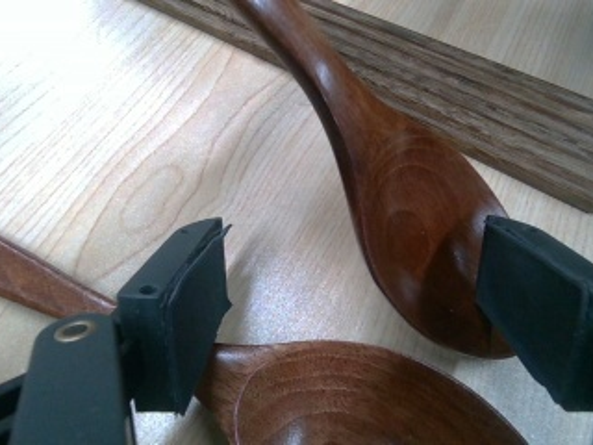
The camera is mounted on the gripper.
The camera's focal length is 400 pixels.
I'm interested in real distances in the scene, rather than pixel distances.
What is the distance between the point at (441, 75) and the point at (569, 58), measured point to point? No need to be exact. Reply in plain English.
Straight-line distance, the point at (441, 75) to the point at (569, 58): 0.06 m.
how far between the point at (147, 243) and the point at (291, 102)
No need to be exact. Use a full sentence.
Going straight from the point at (147, 243) to the point at (291, 102) covers 0.07 m.
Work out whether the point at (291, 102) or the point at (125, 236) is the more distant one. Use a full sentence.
Checking the point at (291, 102) against the point at (125, 236), the farther from the camera turns out to be the point at (291, 102).
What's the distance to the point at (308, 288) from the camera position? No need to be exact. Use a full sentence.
Measured from the camera, the point at (308, 288) is 0.11 m away.
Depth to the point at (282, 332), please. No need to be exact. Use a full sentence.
The camera sees the point at (282, 332) at a depth of 0.10 m.
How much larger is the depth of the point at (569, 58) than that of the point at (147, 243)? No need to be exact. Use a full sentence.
The distance from the camera to the point at (569, 58) exceeds that to the point at (147, 243) by 0.03 m.
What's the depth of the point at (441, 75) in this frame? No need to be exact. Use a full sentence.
The distance from the camera to the point at (441, 75) is 0.14 m.
